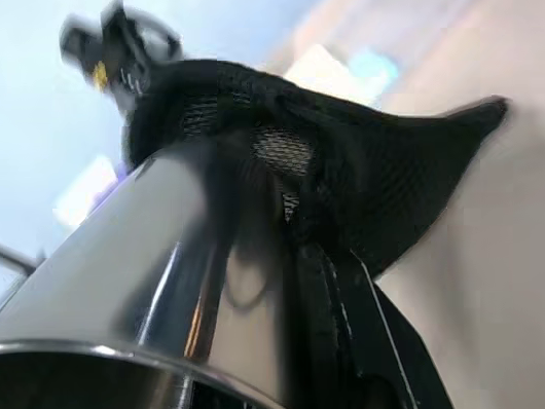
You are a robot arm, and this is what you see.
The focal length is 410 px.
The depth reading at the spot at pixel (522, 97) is 7.7 inches.
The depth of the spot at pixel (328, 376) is 2.3 inches.
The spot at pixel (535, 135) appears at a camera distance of 7.1 inches.
